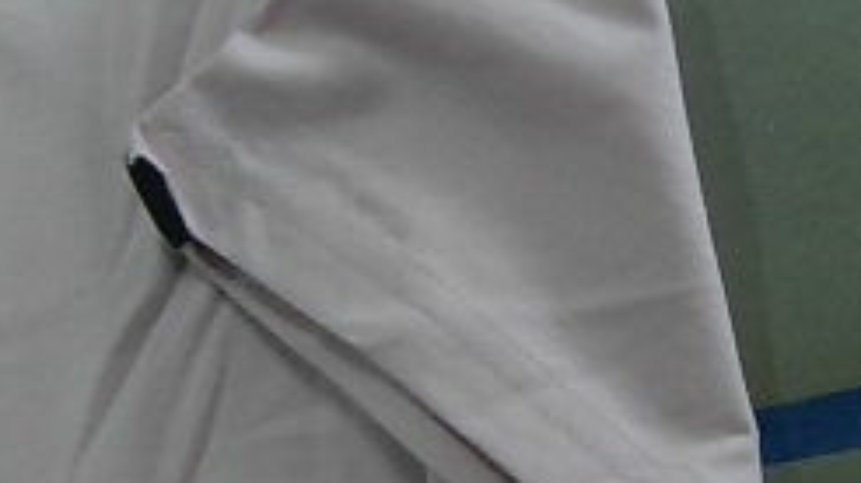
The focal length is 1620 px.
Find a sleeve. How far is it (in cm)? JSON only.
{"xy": [428, 162], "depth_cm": 29.9}
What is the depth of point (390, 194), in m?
0.299
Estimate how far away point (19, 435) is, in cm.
31.1
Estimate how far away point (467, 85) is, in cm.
30.0
